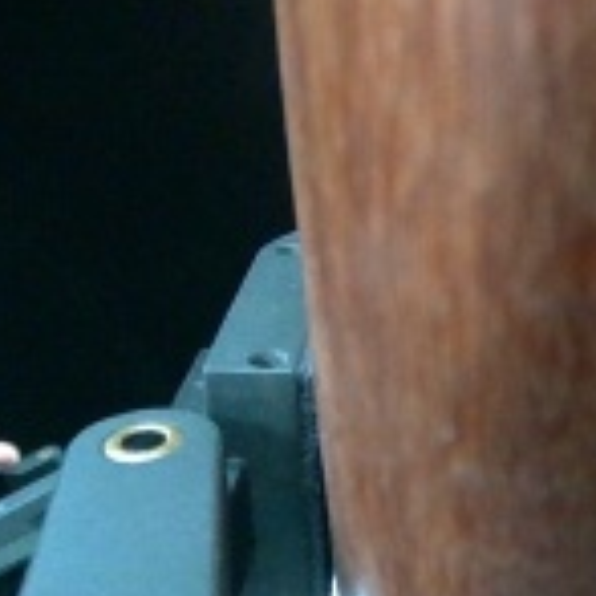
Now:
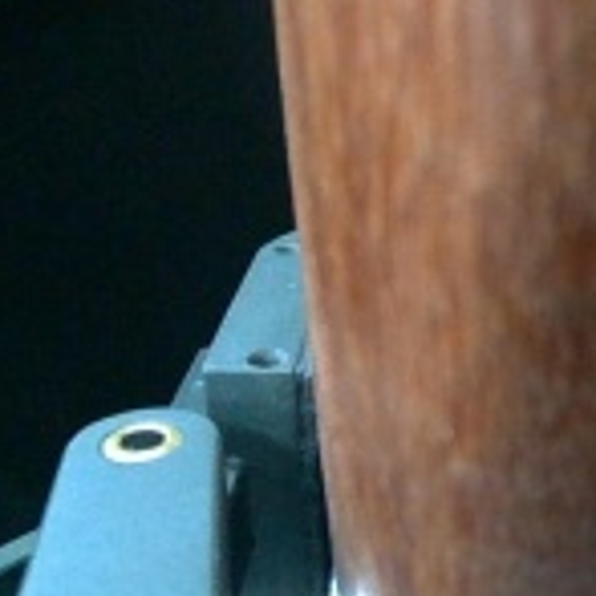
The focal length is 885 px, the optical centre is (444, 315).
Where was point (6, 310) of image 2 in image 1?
[143, 198]
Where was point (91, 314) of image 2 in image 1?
[224, 200]
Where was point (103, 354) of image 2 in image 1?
[238, 241]
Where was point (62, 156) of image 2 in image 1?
[185, 36]
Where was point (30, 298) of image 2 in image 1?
[165, 185]
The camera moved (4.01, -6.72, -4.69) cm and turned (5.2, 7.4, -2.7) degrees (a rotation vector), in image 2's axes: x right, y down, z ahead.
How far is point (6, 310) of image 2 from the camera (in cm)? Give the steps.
Same point in image 1: (143, 198)
Lens distortion: small
With the camera's turn undone = (143, 198) rotated by (-5.2, -7.4, 2.7) degrees = (17, 258)
Disparity in y = 258 - 310 = -52 px
Pixels from centre = 258 - 315 = -57 px
Depth = (focal length × move down - pixels from centre × move ahead) / disparity = (885 × (-6.72) - (-57) × (-4.69)) / (-52) = (-5947.2 - 267.33) / (-52) = -6214.53 / (-52) = 119.5 cm
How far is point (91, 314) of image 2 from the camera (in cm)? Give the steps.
Same point in image 1: (224, 200)
Lens distortion: small
With the camera's turn undone = (224, 200) rotated by (-5.2, -7.4, 2.7) degrees = (104, 265)
Disparity in y = 265 - 314 = -49 px
Pixels from centre = 265 - 315 = -50 px
Depth = (focal length × move down - pixels from centre × move ahead) / disparity = (885 × (-6.72) - (-50) × (-4.69)) / (-49) = (-5947.2 - 234.5) / (-49) = -6181.7 / (-49) = 126.2 cm
